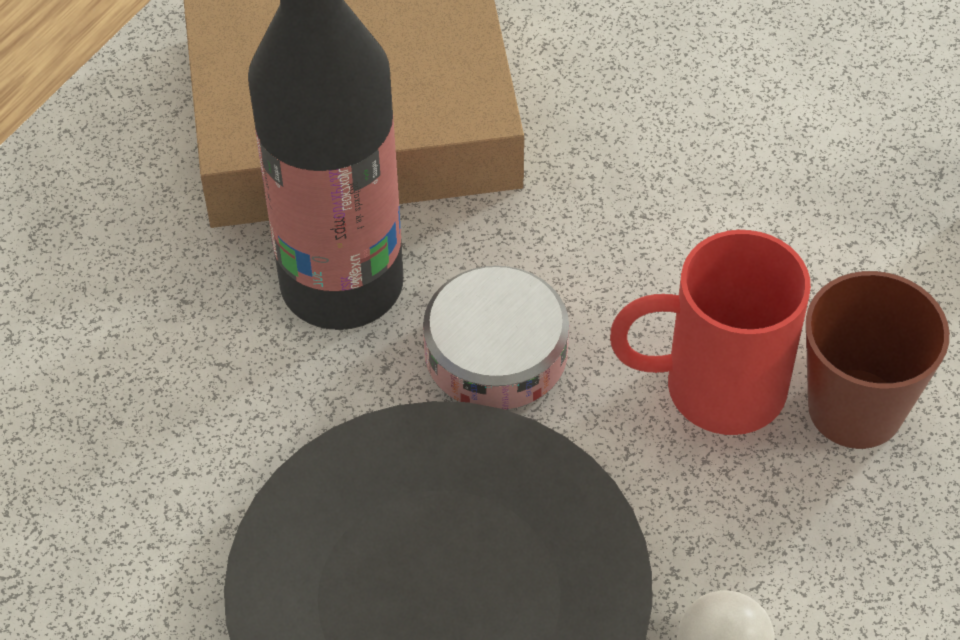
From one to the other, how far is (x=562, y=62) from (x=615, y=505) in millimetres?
348

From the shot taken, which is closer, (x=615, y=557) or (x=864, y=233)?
(x=615, y=557)

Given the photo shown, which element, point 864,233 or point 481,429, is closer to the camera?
point 481,429

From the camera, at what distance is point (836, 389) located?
42.86 inches

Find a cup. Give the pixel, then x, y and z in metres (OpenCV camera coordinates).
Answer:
(872, 348), at (0.228, 0.017, 1.153)

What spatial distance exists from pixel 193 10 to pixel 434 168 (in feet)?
0.636

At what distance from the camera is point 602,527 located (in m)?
1.097

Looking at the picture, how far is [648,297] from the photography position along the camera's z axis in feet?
3.594

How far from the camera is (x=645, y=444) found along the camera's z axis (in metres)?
1.145

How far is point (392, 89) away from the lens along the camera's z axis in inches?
48.53

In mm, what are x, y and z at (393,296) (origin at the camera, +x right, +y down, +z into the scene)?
(-52, -14, 1196)

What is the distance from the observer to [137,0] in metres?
2.338

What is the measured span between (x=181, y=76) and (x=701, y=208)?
13.92 inches

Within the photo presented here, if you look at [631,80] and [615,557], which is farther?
[631,80]

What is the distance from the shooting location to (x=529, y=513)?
111.3cm

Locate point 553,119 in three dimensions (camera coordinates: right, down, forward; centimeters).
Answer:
(4.8, -13.0, 128.6)

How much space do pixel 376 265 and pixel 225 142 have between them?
0.437 feet

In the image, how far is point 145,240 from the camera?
4.043 ft
